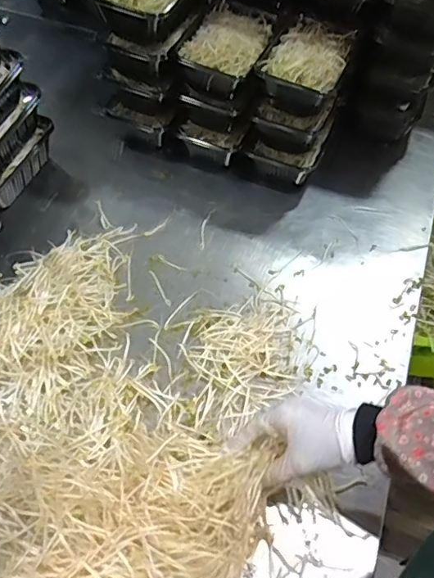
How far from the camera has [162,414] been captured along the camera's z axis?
64.8 centimetres

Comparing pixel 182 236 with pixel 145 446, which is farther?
pixel 182 236

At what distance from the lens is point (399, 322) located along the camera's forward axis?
0.72 metres

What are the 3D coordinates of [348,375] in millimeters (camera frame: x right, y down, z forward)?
(174, 113, 684)

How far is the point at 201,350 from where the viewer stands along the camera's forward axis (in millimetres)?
693

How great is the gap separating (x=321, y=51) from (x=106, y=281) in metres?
0.46

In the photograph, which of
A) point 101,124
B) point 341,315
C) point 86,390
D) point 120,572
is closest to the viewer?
point 120,572

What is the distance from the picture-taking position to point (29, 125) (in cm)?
81.4

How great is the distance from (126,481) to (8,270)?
14.49 inches

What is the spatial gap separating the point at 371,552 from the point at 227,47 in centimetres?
69.0

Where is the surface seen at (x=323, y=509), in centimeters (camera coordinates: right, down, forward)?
(12.1, 24.8, 59.3)

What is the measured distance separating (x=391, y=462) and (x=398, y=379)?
0.22 metres

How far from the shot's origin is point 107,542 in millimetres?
549

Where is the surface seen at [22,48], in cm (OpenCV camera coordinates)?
(-40.1, -49.8, 107.9)

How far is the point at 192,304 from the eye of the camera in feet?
2.43

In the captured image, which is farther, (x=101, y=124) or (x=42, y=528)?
(x=101, y=124)

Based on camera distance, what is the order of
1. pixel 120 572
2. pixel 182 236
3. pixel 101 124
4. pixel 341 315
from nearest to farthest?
pixel 120 572 < pixel 341 315 < pixel 182 236 < pixel 101 124

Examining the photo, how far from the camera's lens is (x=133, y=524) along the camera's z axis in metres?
0.55

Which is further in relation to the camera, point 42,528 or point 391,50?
point 391,50

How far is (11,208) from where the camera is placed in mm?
844

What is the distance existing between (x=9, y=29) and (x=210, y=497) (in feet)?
3.34

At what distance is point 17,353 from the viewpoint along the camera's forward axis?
676mm

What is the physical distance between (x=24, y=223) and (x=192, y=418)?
417mm
